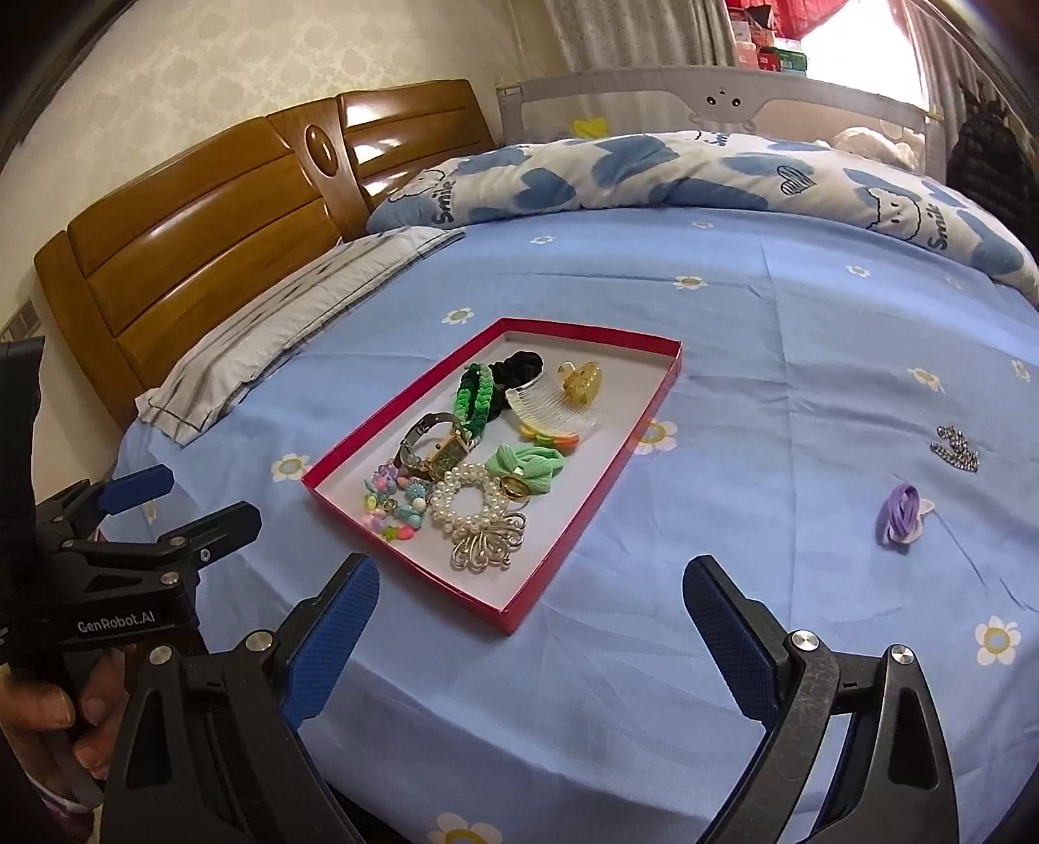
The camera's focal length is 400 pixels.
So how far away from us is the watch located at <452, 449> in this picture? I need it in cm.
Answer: Roughly 29.2 cm
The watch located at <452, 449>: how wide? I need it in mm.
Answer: Roughly 59 mm
